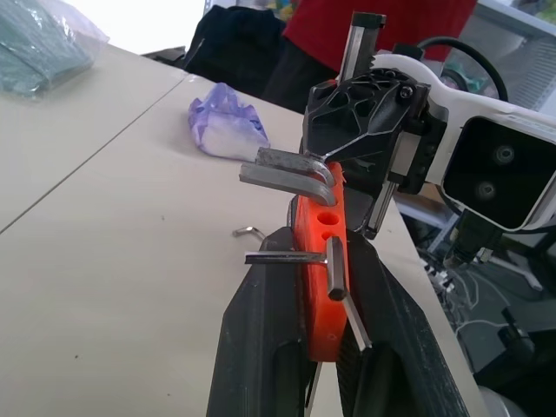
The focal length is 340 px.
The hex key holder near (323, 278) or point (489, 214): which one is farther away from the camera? point (489, 214)
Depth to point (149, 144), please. 15.6 inches
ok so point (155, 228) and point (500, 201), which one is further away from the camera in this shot point (155, 228)
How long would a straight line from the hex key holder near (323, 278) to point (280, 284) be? 0.3 inches
